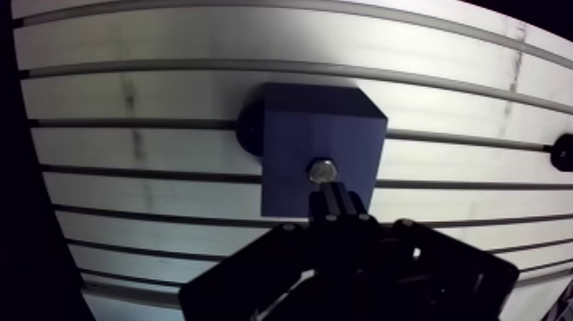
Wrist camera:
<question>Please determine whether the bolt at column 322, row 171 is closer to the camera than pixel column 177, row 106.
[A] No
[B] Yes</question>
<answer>[B] Yes</answer>
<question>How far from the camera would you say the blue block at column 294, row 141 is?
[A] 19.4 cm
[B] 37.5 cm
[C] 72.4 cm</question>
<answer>[A] 19.4 cm</answer>
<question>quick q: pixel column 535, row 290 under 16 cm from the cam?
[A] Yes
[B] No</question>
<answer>[B] No</answer>
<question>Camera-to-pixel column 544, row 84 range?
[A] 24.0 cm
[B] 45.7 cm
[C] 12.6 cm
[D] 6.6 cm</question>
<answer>[A] 24.0 cm</answer>
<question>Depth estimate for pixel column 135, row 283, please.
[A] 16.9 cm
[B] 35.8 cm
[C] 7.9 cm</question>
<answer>[B] 35.8 cm</answer>
